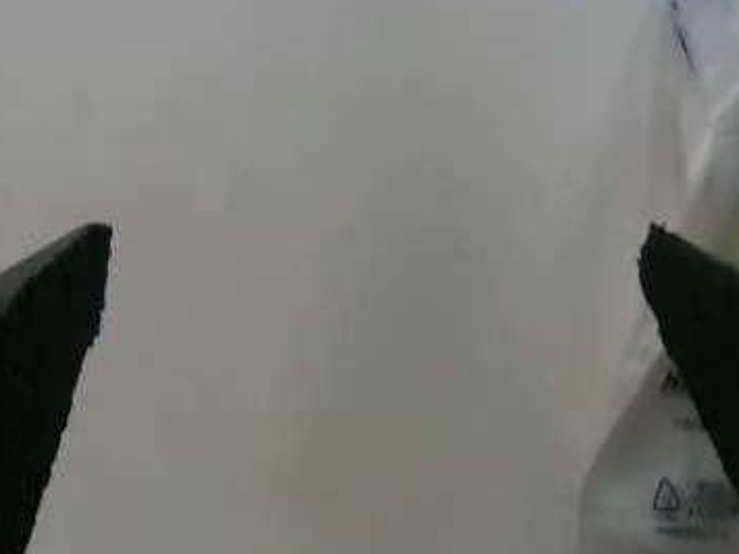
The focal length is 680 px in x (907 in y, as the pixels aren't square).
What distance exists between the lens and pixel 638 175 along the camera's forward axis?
45.7 cm

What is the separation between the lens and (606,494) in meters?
0.47

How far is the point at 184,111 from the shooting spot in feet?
1.51

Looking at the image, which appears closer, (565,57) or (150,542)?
(565,57)

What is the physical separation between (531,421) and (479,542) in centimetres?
8.4

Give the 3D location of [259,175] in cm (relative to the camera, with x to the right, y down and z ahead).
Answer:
(-7.7, -5.3, 46.9)

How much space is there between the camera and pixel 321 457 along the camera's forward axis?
0.52 meters

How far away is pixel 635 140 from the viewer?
45.2 cm

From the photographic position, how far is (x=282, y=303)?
0.49 metres

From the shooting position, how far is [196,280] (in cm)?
48.9

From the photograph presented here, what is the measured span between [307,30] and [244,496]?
270 millimetres

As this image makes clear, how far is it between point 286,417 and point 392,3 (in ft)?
0.78

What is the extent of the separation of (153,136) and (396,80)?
173 mm

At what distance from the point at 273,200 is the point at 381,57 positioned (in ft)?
0.35

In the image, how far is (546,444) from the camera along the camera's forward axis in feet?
1.65

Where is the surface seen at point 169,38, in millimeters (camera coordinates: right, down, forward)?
(-137, -123, 451)

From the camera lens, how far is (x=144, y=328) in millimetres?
499

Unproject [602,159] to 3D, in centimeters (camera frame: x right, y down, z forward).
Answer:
(15.3, -5.9, 45.6)

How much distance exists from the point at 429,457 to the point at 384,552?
72 mm
